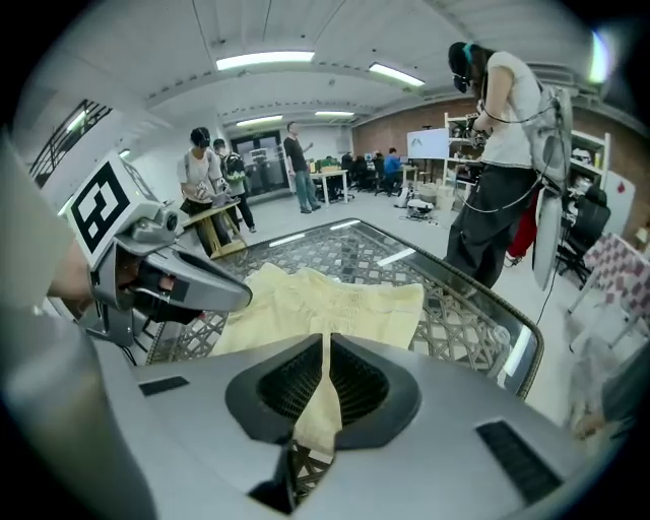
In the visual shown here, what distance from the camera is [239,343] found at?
18.4cm

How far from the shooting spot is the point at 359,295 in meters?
0.229

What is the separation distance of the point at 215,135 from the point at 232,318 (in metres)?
4.508

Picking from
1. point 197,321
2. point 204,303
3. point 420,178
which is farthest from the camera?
point 420,178

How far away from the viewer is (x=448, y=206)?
245.0 centimetres

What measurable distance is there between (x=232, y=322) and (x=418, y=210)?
2723 mm

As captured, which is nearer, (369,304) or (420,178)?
(369,304)

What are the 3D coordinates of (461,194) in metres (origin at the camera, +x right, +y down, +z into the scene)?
(2.903, -1.388, 2.513)

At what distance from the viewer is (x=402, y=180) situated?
3.668m

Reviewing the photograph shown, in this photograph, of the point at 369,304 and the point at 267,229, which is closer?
the point at 369,304

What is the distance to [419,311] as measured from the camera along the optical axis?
0.566ft

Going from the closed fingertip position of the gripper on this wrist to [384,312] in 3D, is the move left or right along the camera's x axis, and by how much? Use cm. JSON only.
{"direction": "right", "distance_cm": 8.7}

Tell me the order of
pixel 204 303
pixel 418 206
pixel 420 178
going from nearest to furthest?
pixel 204 303
pixel 418 206
pixel 420 178

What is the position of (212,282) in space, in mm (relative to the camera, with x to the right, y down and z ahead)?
(-97, 20, 115)

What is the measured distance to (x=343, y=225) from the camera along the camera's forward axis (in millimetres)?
536

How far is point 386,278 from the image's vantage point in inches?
11.73

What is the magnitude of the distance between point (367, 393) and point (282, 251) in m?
0.422

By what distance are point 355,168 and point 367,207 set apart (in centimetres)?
215.2

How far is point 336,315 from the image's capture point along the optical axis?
204mm

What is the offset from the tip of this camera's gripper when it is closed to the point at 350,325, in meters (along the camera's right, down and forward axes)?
(0.039, 0.031, 0.080)

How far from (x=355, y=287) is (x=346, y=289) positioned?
0.016m

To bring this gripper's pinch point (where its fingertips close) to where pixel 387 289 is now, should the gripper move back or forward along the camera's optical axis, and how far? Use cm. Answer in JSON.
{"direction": "forward", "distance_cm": 12.0}

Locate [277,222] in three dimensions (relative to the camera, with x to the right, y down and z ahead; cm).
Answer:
(-94.3, -72.3, 293.6)

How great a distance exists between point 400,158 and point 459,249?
14.583 feet

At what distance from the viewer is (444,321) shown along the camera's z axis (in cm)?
19.5

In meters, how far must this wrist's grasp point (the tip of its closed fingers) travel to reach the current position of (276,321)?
0.127
